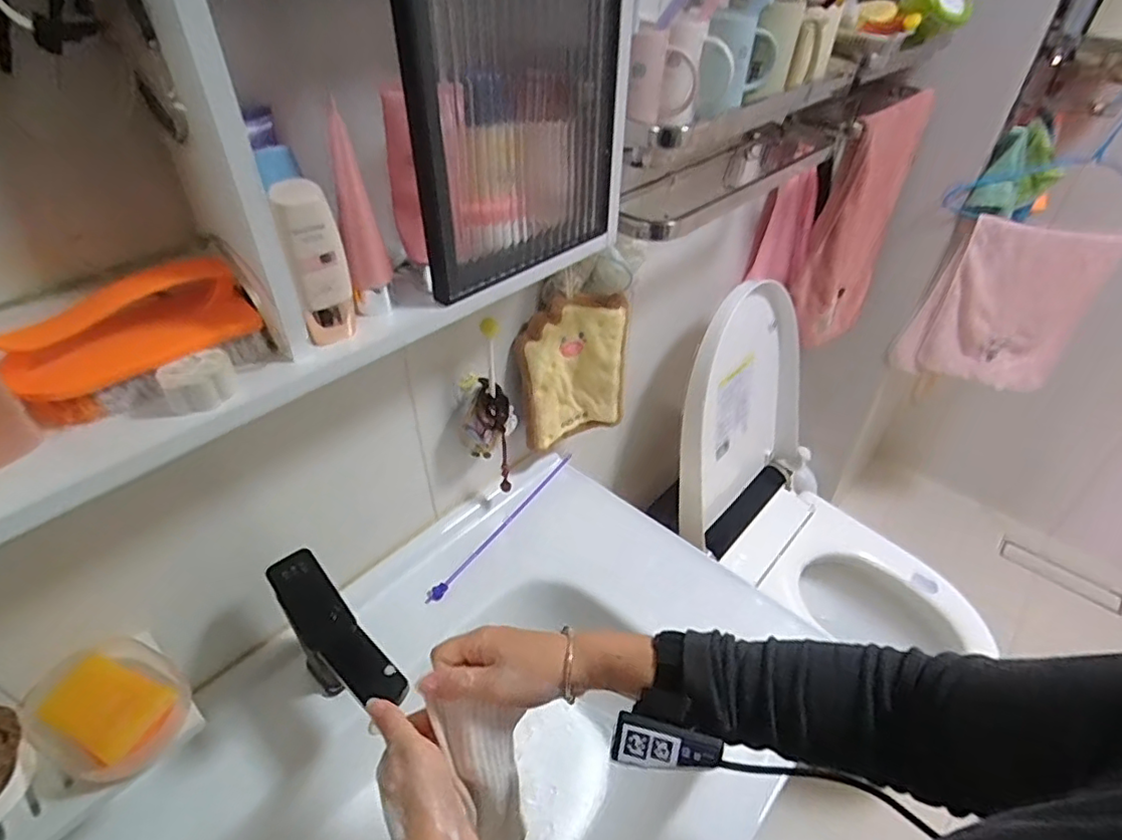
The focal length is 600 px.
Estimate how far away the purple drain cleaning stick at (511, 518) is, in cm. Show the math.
Opposite edges: (571, 457), (426, 603)
Physical size: about 27.0 cm
Size in the image = sqrt((571 - 426)^2 + (603 - 457)^2) = 206 px
Depth = focal length * physical size / size in the image = 600 * 27.0 / 206 = 78.6 cm
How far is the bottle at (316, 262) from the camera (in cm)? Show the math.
Opposite edges: (291, 177), (342, 341)
Physical size: about 11.6 cm
Size in the image = sqrt((342 - 291)^2 + (341 - 177)^2) = 172 px
Depth = focal length * physical size / size in the image = 600 * 11.6 / 172 = 40.5 cm
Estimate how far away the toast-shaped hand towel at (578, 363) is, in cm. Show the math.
Opposite edges: (559, 296), (559, 443)
Physical size: about 19.2 cm
Size in the image = 443 - 296 = 147 px
Depth = focal length * physical size / size in the image = 600 * 19.2 / 147 = 78.4 cm
